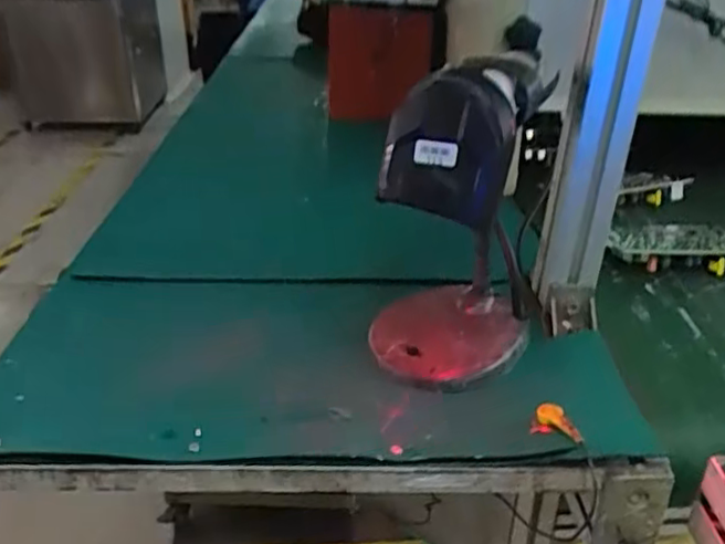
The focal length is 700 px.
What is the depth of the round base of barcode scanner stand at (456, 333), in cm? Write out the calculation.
Edge pixels: (367, 335), (528, 335)
Actual size ≈ 12.5 cm
Size in the image = 528 - 367 = 161 px
Depth = focal length · actual size / size in the image = 700 · 12.5 / 161 = 54.3 cm
